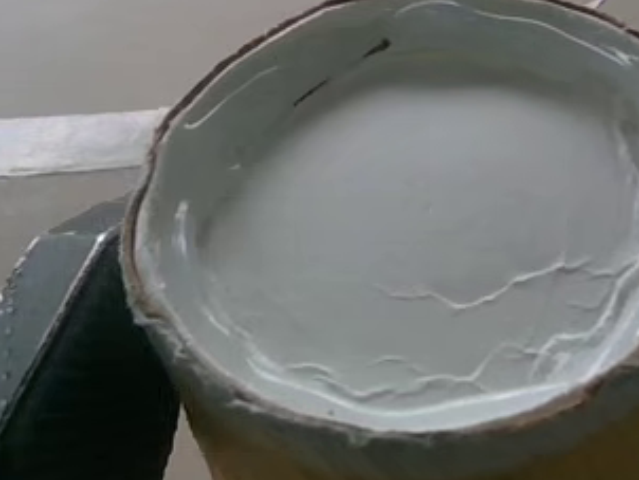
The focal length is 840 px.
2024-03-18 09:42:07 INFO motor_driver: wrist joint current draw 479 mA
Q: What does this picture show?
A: A close-up of a round, pale grey, wrinkled surface with a raised rim, with a dark green object beside it and a pale strip behind.
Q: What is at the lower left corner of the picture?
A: A dark green object with angled edges
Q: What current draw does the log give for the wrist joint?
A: 479 mA
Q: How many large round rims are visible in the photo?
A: There is one large round rim.
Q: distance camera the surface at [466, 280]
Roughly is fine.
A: 0.07 m.
